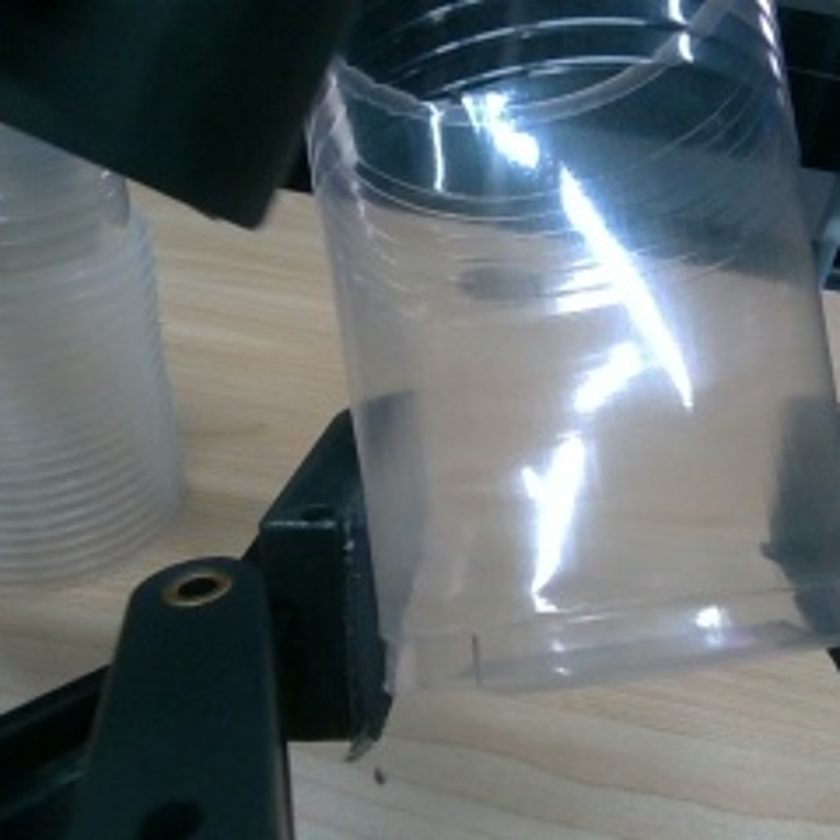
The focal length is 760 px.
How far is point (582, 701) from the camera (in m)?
0.208
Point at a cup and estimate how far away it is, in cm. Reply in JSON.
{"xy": [589, 351], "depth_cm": 7.0}
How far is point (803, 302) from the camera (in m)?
0.075
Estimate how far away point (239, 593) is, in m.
0.065
